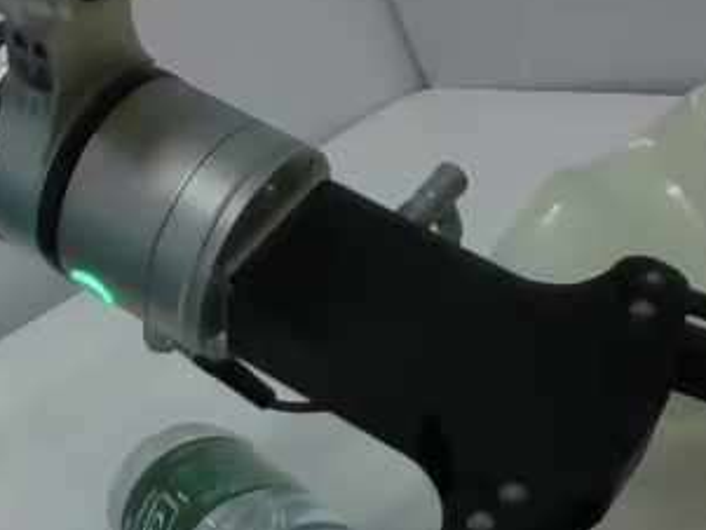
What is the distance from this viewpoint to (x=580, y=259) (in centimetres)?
51.3

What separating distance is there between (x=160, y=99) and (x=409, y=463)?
223 millimetres

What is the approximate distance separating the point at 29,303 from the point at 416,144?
25.3 cm

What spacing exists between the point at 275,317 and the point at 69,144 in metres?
0.06

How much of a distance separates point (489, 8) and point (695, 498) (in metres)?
0.47

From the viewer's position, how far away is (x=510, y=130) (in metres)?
0.79

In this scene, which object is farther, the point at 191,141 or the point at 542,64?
the point at 542,64

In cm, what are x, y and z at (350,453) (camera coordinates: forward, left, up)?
(52.8, 0.1, -7.1)

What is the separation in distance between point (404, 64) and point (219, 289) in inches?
25.30

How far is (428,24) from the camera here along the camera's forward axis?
2.947 ft

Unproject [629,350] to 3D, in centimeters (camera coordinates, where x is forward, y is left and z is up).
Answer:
(29.1, -5.6, -1.7)

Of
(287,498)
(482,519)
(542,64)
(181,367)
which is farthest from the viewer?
(542,64)

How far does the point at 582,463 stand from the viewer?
28.4 centimetres

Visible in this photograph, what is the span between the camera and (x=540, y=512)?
11.13 inches

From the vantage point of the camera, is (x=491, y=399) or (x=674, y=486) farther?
(x=674, y=486)

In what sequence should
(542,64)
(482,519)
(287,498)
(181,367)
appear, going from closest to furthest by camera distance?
1. (482,519)
2. (287,498)
3. (181,367)
4. (542,64)

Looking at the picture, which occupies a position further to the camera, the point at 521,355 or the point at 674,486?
the point at 674,486

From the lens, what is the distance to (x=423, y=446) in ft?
0.97

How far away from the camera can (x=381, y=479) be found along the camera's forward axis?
50.3 centimetres

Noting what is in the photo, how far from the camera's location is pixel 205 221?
306 mm

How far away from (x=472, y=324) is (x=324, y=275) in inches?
1.33

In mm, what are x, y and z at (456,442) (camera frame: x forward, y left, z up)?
(290, -21, -36)

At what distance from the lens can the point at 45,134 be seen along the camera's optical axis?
1.029ft
